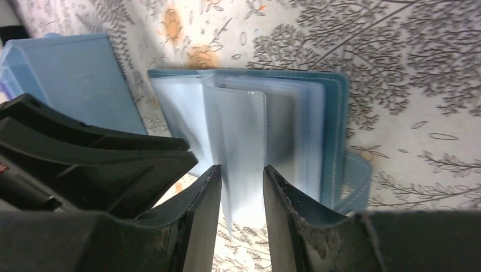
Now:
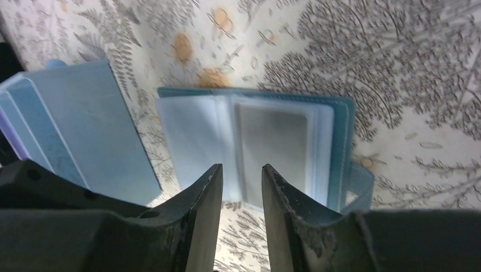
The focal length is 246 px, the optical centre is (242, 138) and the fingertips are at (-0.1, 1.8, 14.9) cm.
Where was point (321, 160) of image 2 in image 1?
[312, 148]
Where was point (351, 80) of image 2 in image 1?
[349, 56]
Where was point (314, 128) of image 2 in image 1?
[305, 113]
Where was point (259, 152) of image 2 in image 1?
[248, 142]
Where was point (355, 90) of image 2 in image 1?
[353, 69]
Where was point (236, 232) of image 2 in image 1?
[229, 225]
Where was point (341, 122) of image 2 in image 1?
[333, 102]
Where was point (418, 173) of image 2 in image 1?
[426, 170]
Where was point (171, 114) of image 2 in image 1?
[162, 98]
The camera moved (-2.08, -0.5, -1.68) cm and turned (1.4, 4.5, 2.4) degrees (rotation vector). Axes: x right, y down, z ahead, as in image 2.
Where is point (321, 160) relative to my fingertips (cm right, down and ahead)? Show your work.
Match in image 1: (312, 148)
Lens distortion: small
Corrected for the turn = (312, 148) rotated by (-1.4, -4.5, -2.4) degrees = (292, 151)
Shift in x = 292 - 321 = -29 px
Pixels from centre = 292 - 242 = 50 px
Depth = (focal length · move right - pixels from centre · move ahead) / shift = (246 · (-2.08) - 50 · (-1.68)) / (-29) = (-511.68 - (-84)) / (-29) = -427.68 / (-29) = 14.7 cm
Right of the camera = (x - centre x) · depth / focal length = (321 - 242) · 14.7 / 246 = 4.7 cm
Down from the camera = (y - centre y) · depth / focal length = (160 - 138) · 14.7 / 246 = 1.3 cm
From the fingertips = (right, down, depth) - fingertips = (4.7, 1.3, 14.7) - (-0.1, 1.8, 14.9) = (4.8, -0.5, -0.2) cm
Between the fingers? maybe
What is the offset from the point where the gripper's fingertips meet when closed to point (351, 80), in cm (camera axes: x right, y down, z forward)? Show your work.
Match in image 1: (349, 56)
Lens distortion: small
Corrected for the turn = (349, 56) rotated by (-1.4, -4.5, -2.4) degrees = (323, 61)
Shift in x = 323 - 351 = -28 px
Pixels from centre = 323 - 242 = 81 px
Depth = (focal length · move right - pixels from centre · move ahead) / shift = (246 · (-2.08) - 81 · (-1.68)) / (-28) = (-511.68 - (-136.08)) / (-28) = -375.6 / (-28) = 13.4 cm
Right of the camera = (x - centre x) · depth / focal length = (351 - 242) · 13.4 / 246 = 5.9 cm
Down from the camera = (y - centre y) · depth / focal length = (80 - 138) · 13.4 / 246 = -3.2 cm
From the fingertips = (right, down, depth) - fingertips = (5.9, -3.2, 13.4) - (-0.1, 1.8, 14.9) = (6.0, -5.0, -1.5) cm
Between the fingers? no
